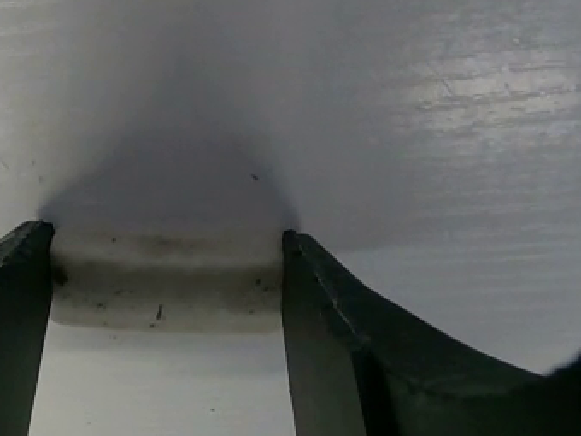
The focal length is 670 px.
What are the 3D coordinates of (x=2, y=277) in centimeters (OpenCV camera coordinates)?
(-4.7, 1.0, 10.6)

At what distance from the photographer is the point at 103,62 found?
0.125 meters

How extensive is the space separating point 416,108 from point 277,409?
0.292ft

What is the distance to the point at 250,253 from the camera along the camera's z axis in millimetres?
143

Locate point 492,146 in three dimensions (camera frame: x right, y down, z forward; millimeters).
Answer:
(41, -15, 144)

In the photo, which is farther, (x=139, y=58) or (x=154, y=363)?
(x=154, y=363)

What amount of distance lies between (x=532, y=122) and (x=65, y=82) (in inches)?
3.69

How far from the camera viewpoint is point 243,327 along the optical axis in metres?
0.147

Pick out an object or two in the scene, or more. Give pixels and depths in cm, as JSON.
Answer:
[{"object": "small grey-white block", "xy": [168, 277], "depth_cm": 14.0}]

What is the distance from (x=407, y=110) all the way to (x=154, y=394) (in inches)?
3.80

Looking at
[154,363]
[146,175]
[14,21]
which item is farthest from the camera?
[154,363]

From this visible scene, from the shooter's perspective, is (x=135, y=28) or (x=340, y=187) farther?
(x=340, y=187)

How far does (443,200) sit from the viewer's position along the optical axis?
150 millimetres

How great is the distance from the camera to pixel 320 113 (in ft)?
0.445

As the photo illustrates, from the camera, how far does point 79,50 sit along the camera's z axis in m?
0.123

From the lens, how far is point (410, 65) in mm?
132

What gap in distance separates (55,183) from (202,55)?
4.3cm

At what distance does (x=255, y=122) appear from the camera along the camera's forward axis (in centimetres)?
13.5
